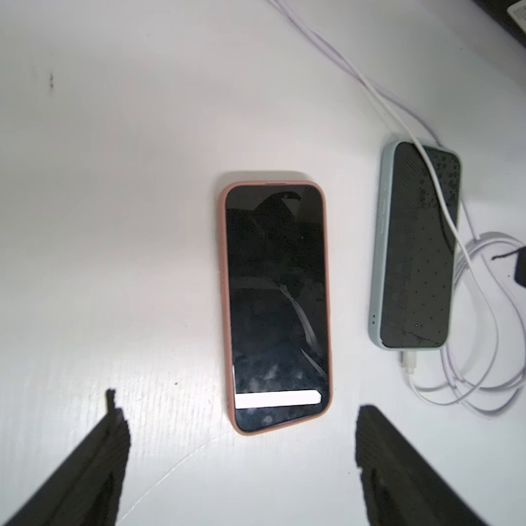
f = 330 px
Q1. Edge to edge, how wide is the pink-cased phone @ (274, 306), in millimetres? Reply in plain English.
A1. The real width of the pink-cased phone @ (274, 306) is roughly 72 mm.

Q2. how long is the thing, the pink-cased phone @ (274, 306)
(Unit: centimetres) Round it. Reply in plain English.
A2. Based on the photo, the length of the pink-cased phone @ (274, 306) is estimated at 15 cm.

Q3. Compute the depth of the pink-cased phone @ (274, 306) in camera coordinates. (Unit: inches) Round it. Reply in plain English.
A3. Measured from the camera, the pink-cased phone @ (274, 306) is 8 in away.

